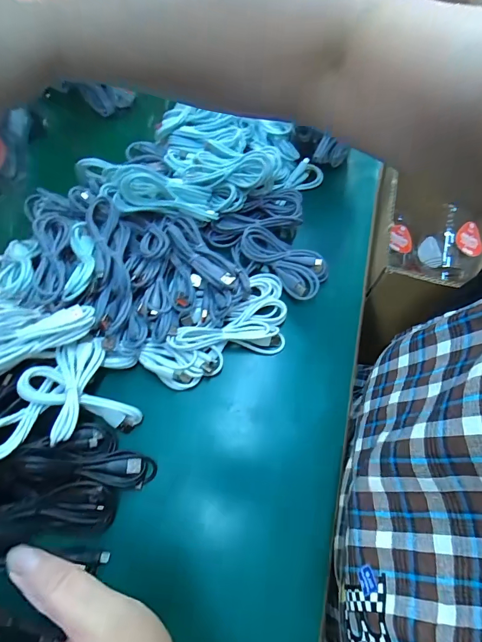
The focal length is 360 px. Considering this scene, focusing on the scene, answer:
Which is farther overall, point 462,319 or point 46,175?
point 46,175

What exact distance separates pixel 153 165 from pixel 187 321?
0.25m

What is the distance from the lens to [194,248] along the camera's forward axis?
1.367 feet

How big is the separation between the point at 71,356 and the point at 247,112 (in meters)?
0.28

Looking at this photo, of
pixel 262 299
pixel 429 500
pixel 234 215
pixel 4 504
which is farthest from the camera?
pixel 234 215

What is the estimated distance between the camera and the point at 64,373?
0.34 metres

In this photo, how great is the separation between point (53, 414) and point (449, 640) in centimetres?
33.0

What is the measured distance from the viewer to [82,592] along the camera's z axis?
0.563ft

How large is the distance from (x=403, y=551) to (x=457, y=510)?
3.9 centimetres

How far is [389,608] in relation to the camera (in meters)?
0.19

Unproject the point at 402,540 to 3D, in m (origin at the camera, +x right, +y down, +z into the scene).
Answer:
(0.093, 0.127, 0.206)

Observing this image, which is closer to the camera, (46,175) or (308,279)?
(308,279)

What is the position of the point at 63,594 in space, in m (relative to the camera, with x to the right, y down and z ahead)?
(-0.084, 0.129, 0.169)

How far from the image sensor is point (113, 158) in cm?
65.7

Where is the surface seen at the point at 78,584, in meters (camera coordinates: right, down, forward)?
(-0.079, 0.129, 0.174)

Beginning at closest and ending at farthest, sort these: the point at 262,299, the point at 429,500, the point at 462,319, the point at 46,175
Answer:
the point at 429,500 → the point at 462,319 → the point at 262,299 → the point at 46,175

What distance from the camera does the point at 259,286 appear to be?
1.369ft

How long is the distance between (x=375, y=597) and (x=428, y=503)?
0.06 meters

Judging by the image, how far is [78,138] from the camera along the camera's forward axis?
0.63 m

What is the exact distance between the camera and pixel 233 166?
1.462 ft

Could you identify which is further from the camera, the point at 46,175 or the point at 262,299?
the point at 46,175

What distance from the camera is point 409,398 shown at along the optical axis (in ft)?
0.79

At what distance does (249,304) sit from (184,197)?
0.15 m
